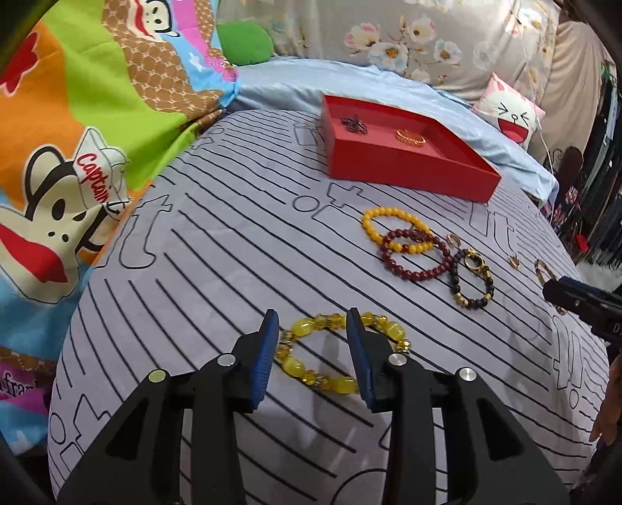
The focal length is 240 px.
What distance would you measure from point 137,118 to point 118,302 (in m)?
0.281

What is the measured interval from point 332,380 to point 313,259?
0.090 m

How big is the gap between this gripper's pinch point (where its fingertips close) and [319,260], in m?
0.059

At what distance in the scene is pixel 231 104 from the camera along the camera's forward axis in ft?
1.550

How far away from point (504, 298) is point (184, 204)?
325 mm

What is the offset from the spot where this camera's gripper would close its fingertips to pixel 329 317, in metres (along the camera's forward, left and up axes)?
(0.019, -0.012, -0.007)

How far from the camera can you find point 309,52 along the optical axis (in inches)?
36.52

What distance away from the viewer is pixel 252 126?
0.355 meters

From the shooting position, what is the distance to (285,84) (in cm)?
46.5

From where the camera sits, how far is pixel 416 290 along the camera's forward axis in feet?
0.564

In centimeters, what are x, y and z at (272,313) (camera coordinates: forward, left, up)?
(11.2, 1.9, -3.0)

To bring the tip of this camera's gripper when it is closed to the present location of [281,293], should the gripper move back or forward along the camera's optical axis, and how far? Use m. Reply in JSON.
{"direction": "forward", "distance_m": 0.029}

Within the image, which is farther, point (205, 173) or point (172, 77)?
point (172, 77)

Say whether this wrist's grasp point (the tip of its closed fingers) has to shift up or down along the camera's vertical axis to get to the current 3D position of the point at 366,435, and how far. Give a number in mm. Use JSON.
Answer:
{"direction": "down", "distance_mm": 67}

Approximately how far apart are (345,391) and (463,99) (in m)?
1.535

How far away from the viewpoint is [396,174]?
0.251 meters

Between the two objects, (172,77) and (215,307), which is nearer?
(215,307)

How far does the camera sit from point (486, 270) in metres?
0.188

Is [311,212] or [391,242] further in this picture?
[311,212]

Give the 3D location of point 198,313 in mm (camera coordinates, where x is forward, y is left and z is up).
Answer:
(140, 73, -40)

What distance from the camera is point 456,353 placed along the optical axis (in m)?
0.137

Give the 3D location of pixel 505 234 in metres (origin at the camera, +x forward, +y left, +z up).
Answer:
(0.238, -0.257, 0.023)

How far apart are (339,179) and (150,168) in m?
0.271

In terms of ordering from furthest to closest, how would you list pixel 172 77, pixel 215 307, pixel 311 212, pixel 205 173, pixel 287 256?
pixel 172 77
pixel 205 173
pixel 311 212
pixel 287 256
pixel 215 307

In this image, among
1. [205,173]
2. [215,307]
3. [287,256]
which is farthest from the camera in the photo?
[205,173]

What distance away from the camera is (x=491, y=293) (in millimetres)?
169

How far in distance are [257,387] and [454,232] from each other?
0.791 ft
